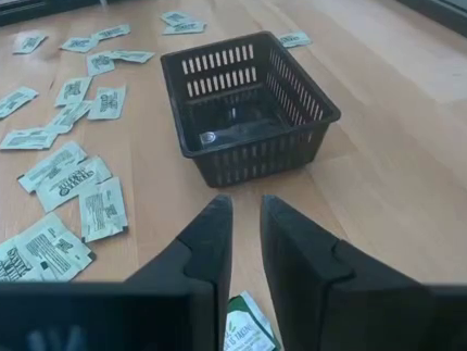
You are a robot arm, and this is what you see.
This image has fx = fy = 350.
The black slotted bin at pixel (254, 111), left of the hand or right of it?
[A] right
[B] left
-> [A]
